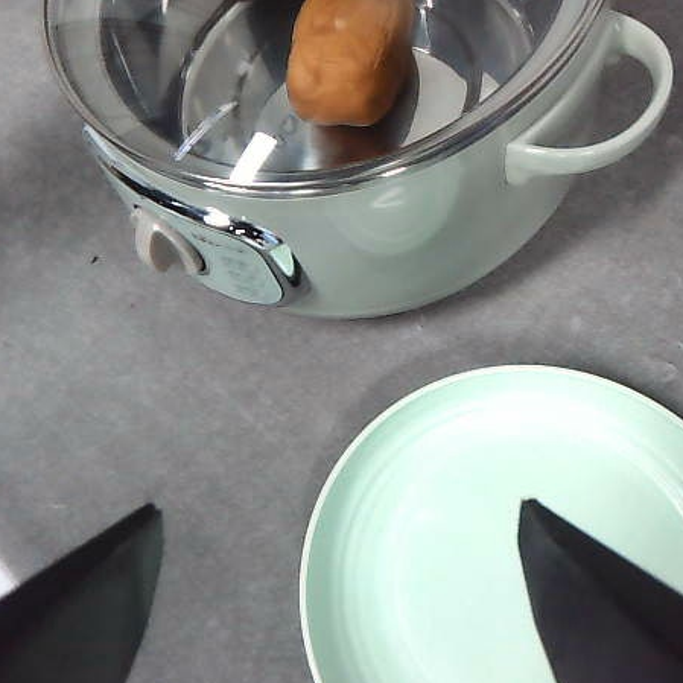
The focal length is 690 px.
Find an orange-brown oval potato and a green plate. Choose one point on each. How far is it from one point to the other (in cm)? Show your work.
Orange-brown oval potato: pixel (350, 57), depth ≈ 31.3 cm
Green plate: pixel (419, 632), depth ≈ 31.6 cm
Difference in the image plane ≈ 26.4 cm
Depth difference = 31.6 − 31.3 = 0.3 cm
Straight-line distance = √(difference in the image plane² + depth difference²) = √(26.4² + 0.3²) = 26.4 cm
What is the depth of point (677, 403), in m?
0.332
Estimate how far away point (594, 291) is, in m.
0.358
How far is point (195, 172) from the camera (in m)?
0.259
